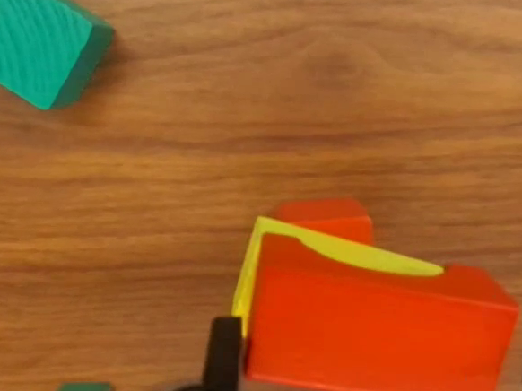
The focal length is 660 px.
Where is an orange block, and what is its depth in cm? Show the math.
Location: (366, 333)
Opposite edges: (253, 305), (507, 345)
Size in pixels = √((507 − 253)² + (345 − 305)²) = 257 px
Actual size ≈ 5.9 cm
Depth = focal length × actual size ÷ size in pixels = 660 × 5.9 ÷ 257 = 15.2 cm
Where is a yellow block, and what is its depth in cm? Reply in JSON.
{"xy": [266, 227], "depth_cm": 18.9}
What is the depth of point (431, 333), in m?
0.150
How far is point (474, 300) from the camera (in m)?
0.149
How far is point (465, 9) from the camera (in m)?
0.211
